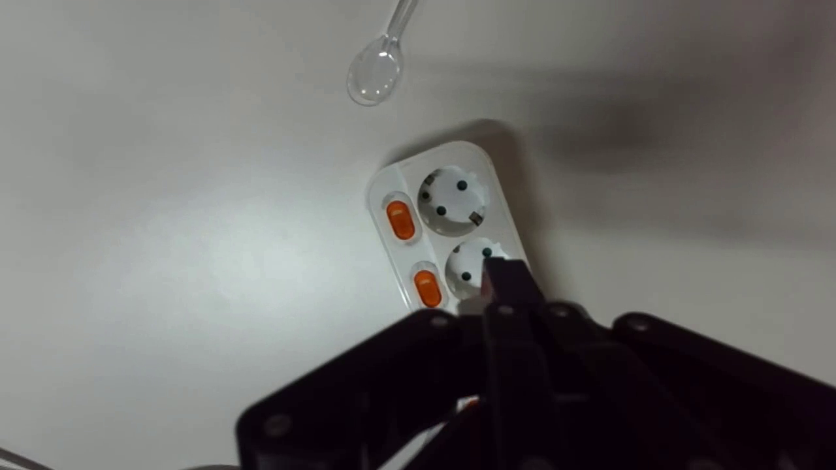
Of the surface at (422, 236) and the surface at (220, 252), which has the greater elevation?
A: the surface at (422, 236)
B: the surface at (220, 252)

A

